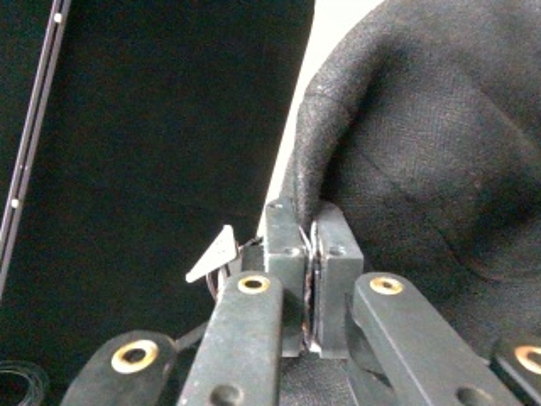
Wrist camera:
point (10, 95) z-depth:
98.0 centimeters
proximity winner point (97, 202) vs point (256, 220):
Point (97, 202)
depth reading for point (109, 200):
118.1 centimeters
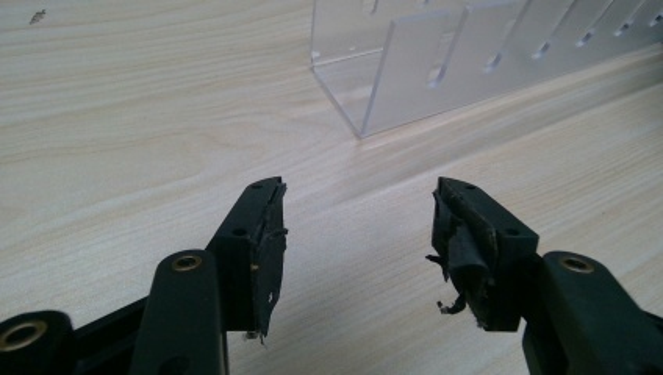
point (321, 52) z-depth:
20.8 centimeters
proximity winner point (88, 83) vs point (447, 303):
Point (447, 303)
depth reading for point (5, 244):
13.3 centimeters
